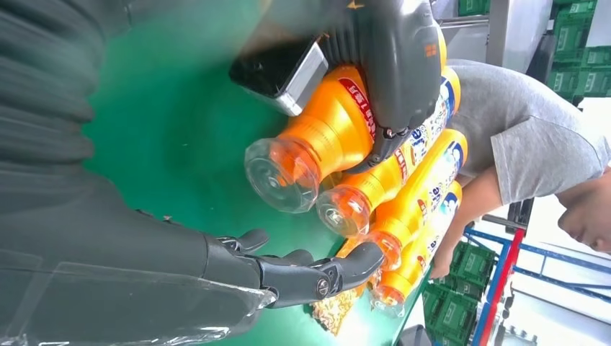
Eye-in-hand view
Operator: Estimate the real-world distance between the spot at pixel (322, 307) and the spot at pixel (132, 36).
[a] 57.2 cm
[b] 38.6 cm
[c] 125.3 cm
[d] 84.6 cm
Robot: [b] 38.6 cm
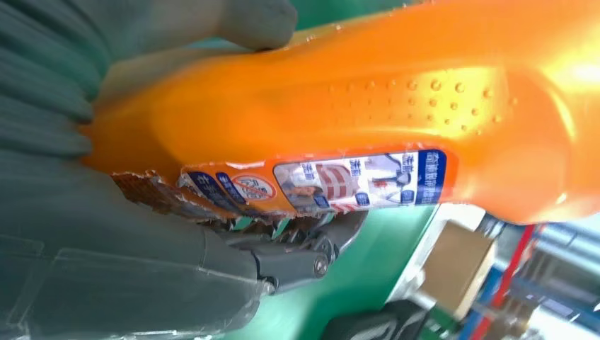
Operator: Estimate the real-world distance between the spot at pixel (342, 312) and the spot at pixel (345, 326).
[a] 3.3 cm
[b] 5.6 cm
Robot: [a] 3.3 cm
